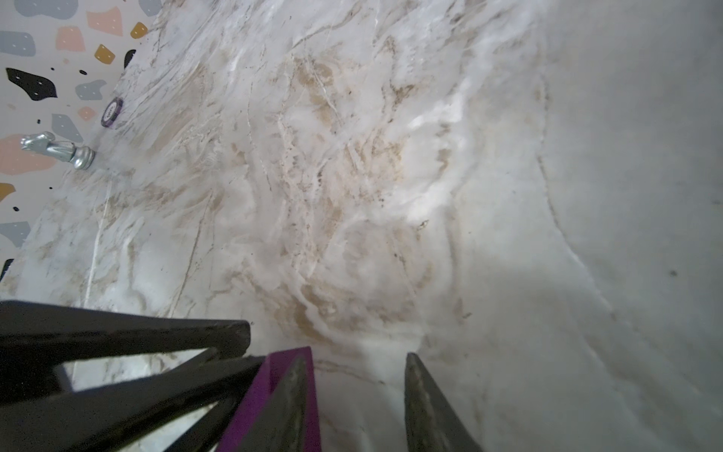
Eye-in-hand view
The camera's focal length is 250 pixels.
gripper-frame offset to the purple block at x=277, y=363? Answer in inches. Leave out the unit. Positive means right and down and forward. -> -1.2, 0.0, 0.1
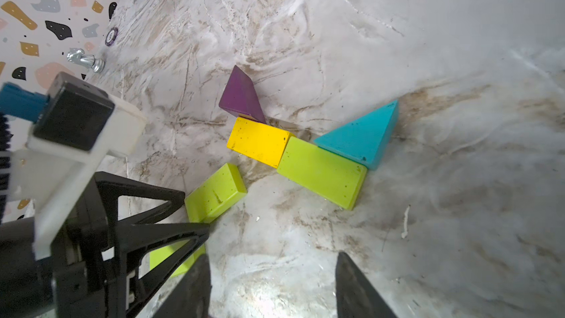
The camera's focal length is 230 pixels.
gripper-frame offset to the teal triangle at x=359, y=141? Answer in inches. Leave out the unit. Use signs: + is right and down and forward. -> 2.1, -0.9, 2.4
